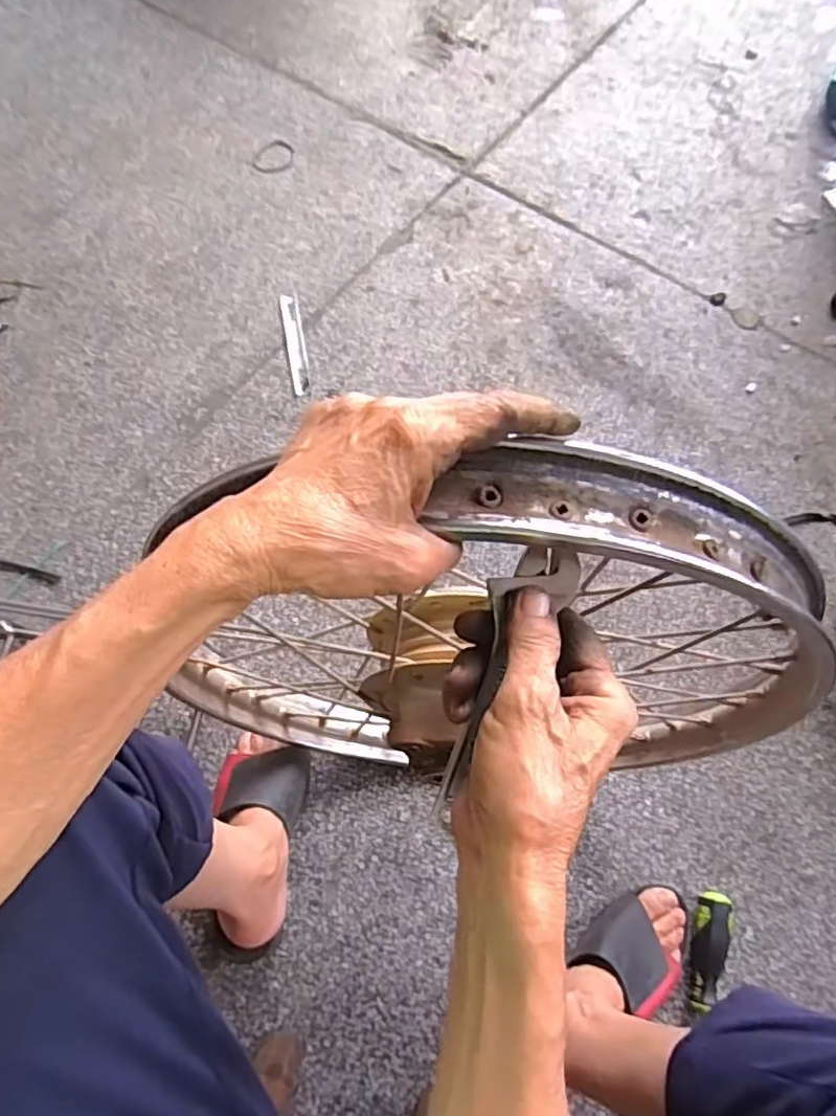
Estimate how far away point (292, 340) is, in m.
0.857
